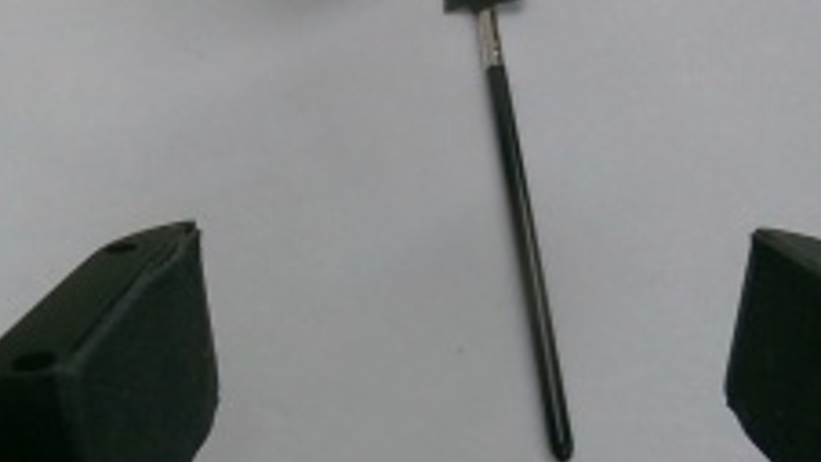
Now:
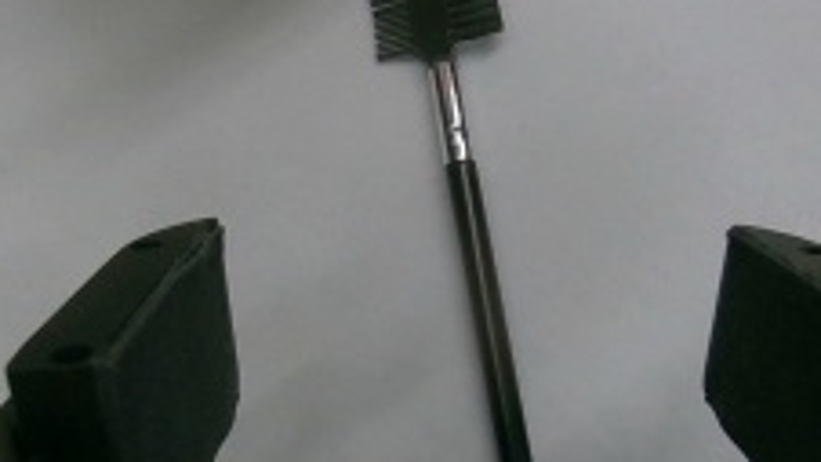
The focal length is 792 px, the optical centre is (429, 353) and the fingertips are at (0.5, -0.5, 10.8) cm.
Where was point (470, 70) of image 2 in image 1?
[503, 22]
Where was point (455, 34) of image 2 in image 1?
out of view
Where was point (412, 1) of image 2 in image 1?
out of view
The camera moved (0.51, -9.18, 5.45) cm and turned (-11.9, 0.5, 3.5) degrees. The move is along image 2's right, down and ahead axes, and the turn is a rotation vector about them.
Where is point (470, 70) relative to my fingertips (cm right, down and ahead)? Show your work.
Same point in image 1: (503, 22)
Lens distortion: small
Corrected for the turn = (503, 22) rotated by (11.9, -0.5, -3.5) degrees = (476, -197)
Shift in y = -197 - 70 = -267 px
Pixels from centre = -197 - 353 = -550 px
Depth = (focal length * move down - pixels from centre * move ahead) / shift = (792 * (-9.18) - (-550) * 5.45) / (-267) = (-7270.56 - (-2997.5)) / (-267) = -4273.06 / (-267) = 16.0 cm
Right of the camera = (x - centre x) * depth / focal length = (470 - 429) * 16.0 / 792 = 0.8 cm
Down from the camera = (y - centre y) * depth / focal length = (70 - 353) * 16.0 / 792 = -5.7 cm
From the fingertips = (right, down, depth) - fingertips = (0.8, -5.7, 16.0) - (0.5, -0.5, 10.8) = (0.3, -5.2, 5.2) cm
Would closing now pinch that exact spot? no
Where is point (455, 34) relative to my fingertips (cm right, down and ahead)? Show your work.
Same point in image 1: out of view, so can't triangulate
Depth by eye ~ 15.6 cm
Right of the camera = (x - centre x) * depth / focal length = (455 - 429) * 15.6 / 792 = 0.5 cm
Down from the camera = (y - centre y) * depth / focal length = (34 - 353) * 15.6 / 792 = -6.3 cm
From the fingertips = (right, down, depth) - fingertips = (0.5, -6.3, 15.6) - (0.5, -0.5, 10.8) = (0.0, -5.8, 4.8) cm
Would closing now pinch that exact spot? no
